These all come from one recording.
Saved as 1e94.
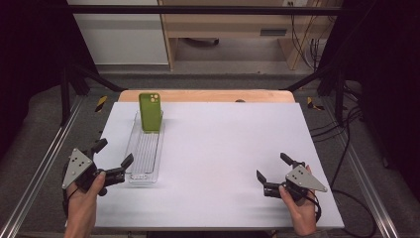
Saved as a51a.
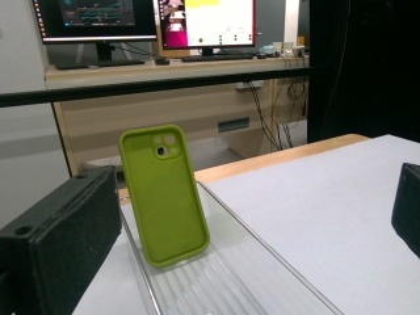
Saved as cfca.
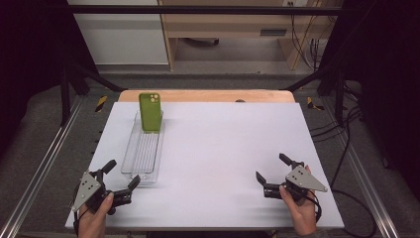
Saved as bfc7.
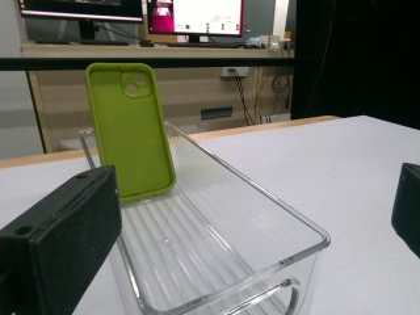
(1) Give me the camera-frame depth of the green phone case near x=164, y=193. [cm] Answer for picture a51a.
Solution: 33.0 cm
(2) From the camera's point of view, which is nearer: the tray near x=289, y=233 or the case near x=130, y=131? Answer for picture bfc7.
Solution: the tray
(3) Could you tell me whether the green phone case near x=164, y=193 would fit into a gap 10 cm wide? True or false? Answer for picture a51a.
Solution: true
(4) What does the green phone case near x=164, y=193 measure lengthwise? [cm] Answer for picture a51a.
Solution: 15.6 cm
